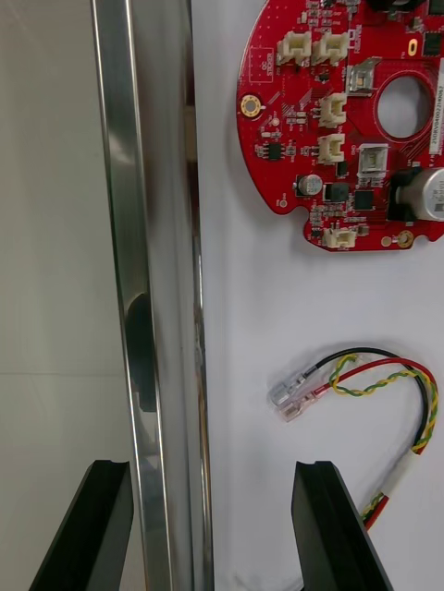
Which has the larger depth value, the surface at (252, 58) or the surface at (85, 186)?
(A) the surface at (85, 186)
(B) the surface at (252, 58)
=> A
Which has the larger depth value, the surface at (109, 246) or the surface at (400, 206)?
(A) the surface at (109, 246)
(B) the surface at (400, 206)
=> A
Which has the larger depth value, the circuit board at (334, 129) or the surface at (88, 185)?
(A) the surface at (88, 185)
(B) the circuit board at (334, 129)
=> A
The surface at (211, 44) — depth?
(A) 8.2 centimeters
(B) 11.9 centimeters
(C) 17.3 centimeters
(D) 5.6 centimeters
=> B
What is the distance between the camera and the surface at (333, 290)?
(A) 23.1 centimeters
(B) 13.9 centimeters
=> B
